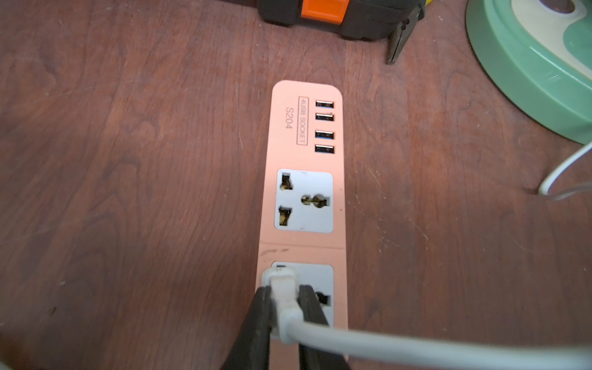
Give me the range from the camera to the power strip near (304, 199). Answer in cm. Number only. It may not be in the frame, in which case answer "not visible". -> 15.6
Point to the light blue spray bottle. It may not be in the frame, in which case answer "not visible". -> not visible
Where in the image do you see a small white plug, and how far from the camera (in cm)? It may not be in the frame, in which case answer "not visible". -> (284, 288), 8.9 centimeters
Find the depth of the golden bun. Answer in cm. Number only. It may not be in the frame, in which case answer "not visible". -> not visible
